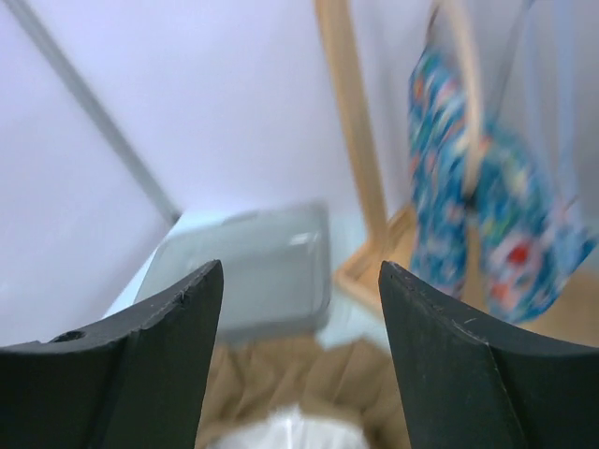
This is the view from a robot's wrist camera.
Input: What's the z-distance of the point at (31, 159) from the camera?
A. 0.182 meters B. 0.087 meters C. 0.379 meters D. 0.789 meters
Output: D.
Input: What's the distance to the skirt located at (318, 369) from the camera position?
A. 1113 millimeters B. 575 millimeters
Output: B.
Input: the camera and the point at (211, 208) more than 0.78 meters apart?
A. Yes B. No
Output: A.
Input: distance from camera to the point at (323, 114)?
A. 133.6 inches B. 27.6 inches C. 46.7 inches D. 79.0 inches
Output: B.
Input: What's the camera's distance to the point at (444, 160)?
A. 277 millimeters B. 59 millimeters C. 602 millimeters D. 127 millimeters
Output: A.
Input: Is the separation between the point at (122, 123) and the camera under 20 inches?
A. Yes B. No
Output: B.
